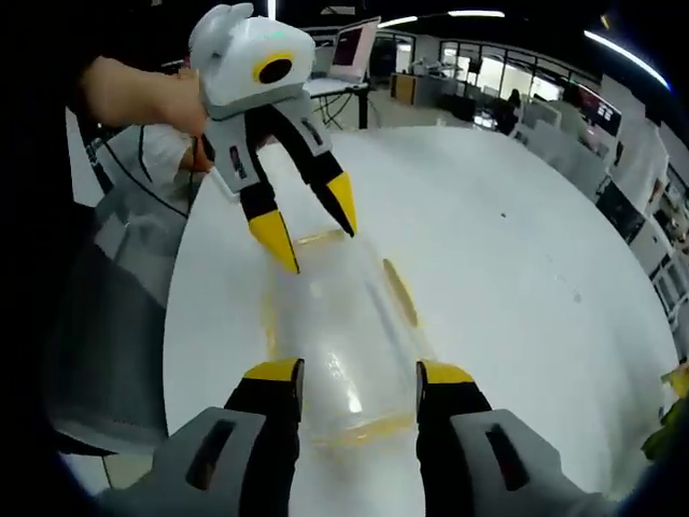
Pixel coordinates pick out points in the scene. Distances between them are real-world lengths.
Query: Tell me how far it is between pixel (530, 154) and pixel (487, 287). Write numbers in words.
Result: Eighty-three centimetres
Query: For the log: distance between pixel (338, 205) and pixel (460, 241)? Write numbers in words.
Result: Twenty-three centimetres
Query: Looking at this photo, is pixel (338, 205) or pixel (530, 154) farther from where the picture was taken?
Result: Pixel (530, 154)
